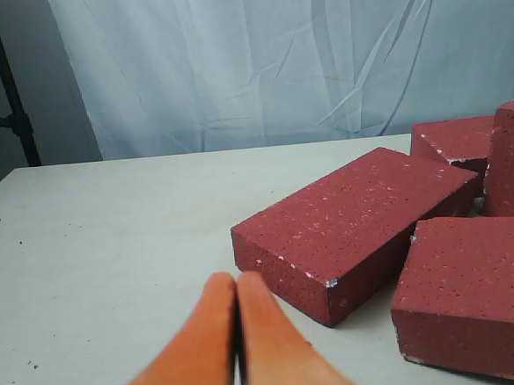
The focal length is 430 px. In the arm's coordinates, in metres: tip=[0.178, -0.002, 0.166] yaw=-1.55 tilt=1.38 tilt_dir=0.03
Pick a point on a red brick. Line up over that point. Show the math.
Red brick: at (499, 180)
Going straight down, the gripper lands: below the image
Offset right in the image: about 0.244 m
Offset up in the image: about 0.271 m
Image right, in the arm's axes = (cos(yaw), sin(yaw)) = (cos(-1.55), sin(-1.55)) = (0.021, -1.000)
Image up, in the arm's axes = (-sin(yaw), cos(yaw)) = (1.000, 0.021)
Move = offset right * image right + offset up * image up = 0.244 * (0.021, -1.000) + 0.271 * (1.000, 0.021) = (0.276, -0.238) m
Goal = tip + move = (0.178, -0.002) + (0.276, -0.238) = (0.454, -0.240) m
Length of the move = sqrt(0.276^2 + (-0.238)^2) = 0.364 m
Lined up to begin with (within 0.02 m)? 0.364 >= 0.02, so no
